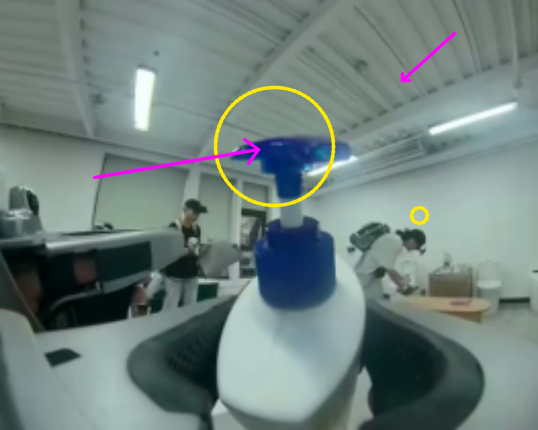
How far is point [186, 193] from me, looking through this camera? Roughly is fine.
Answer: 3.7 m
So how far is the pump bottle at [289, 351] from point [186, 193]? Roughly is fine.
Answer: 4.0 m
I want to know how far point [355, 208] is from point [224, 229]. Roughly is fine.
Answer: 2.8 m
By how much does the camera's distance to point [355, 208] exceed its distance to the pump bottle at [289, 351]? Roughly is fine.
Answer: 4.1 m
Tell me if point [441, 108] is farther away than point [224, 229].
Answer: no
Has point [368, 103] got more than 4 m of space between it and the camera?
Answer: no
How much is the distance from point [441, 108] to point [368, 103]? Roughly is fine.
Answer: 0.9 m
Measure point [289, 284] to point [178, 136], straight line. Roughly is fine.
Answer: 3.8 m
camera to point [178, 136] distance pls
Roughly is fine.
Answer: 3.3 m
